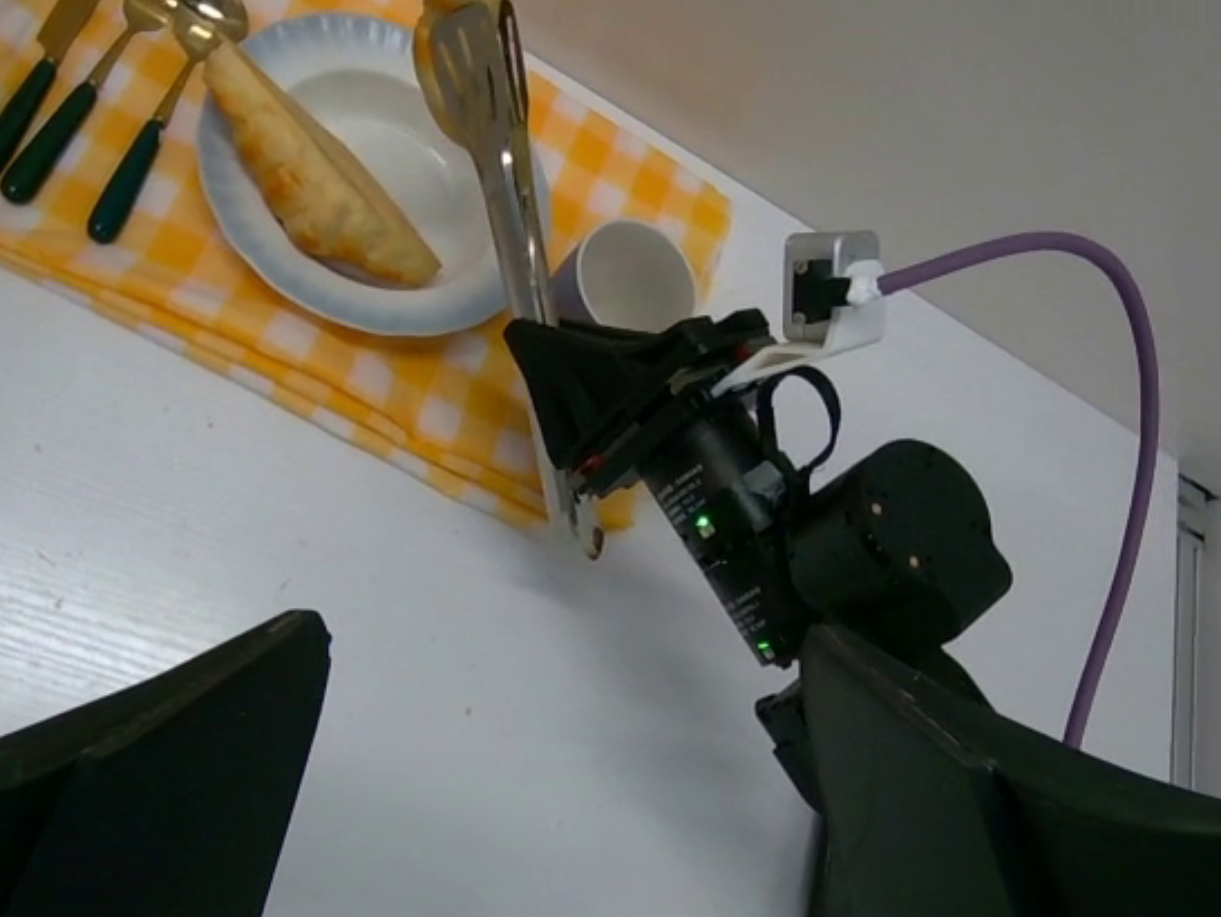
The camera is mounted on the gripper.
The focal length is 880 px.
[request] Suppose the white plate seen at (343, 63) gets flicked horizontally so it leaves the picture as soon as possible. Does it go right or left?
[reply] left
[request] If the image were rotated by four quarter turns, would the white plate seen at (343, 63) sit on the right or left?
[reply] left
